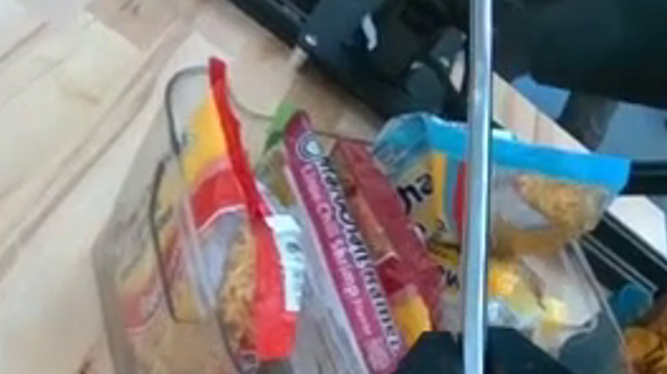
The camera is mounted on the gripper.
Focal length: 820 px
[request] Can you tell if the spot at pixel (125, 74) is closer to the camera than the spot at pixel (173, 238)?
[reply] no
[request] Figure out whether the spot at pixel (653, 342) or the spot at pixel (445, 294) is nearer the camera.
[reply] spot at pixel (445, 294)
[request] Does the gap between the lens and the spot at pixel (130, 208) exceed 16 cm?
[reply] yes
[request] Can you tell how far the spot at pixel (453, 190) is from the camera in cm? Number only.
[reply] 37.5
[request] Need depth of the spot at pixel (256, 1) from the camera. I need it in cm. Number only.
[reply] 61.4
